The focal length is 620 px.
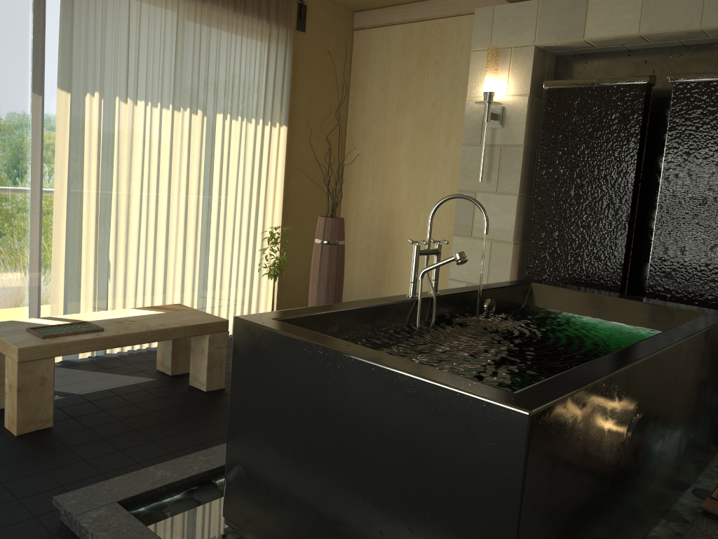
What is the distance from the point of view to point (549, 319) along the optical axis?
3.04m

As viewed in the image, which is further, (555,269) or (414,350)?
(555,269)

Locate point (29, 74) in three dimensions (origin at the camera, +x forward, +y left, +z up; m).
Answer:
(3.60, 1.91, 1.08)

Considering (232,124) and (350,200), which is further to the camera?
(350,200)

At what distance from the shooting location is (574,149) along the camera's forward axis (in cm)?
372

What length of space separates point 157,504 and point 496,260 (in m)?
2.60

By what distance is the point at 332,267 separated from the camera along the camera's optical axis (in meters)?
4.32

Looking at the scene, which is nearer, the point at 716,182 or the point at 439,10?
the point at 716,182

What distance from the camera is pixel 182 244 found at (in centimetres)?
429

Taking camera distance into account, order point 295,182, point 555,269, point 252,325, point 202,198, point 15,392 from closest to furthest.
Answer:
point 252,325, point 15,392, point 555,269, point 202,198, point 295,182

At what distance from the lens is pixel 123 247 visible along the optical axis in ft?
13.0

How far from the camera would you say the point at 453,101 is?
4.64 metres

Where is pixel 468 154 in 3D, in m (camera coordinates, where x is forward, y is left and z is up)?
(4.19, -0.74, 0.71)

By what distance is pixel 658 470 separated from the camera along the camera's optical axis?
7.34 feet

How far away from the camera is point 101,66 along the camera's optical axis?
3686 millimetres

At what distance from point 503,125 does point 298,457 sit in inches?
111

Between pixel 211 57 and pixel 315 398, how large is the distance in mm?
3143

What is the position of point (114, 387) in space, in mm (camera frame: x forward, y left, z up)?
(3447, 1355, -704)

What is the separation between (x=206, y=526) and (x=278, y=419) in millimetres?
544

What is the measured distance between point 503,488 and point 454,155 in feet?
11.5

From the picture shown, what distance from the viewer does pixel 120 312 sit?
11.5 feet

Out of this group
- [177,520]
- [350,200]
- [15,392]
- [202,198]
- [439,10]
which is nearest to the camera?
[177,520]

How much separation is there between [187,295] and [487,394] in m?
3.25
